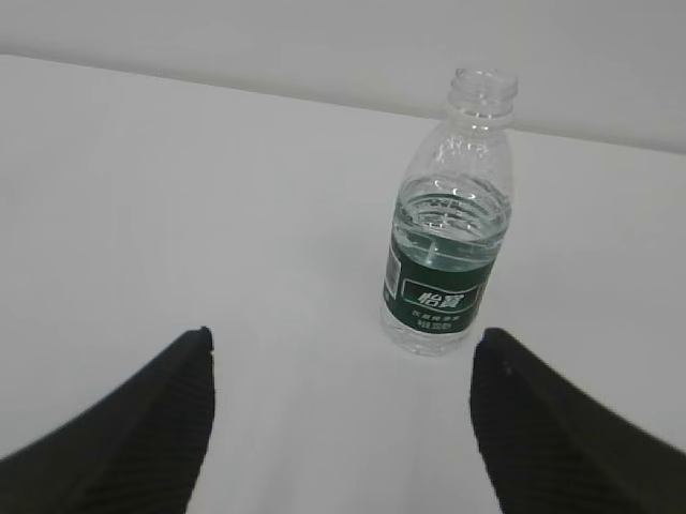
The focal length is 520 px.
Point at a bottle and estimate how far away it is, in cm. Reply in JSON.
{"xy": [448, 269], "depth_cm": 27.4}
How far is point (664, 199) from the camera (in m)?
0.466
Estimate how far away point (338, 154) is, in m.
0.489
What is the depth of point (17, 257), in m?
0.370
